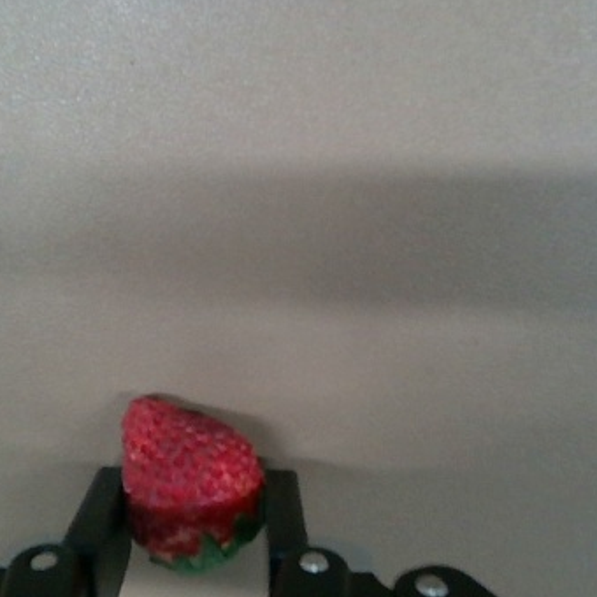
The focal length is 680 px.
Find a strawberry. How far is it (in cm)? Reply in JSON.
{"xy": [192, 469], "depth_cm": 14.0}
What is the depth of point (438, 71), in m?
0.139
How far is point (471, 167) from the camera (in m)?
0.143
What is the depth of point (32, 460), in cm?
16.3
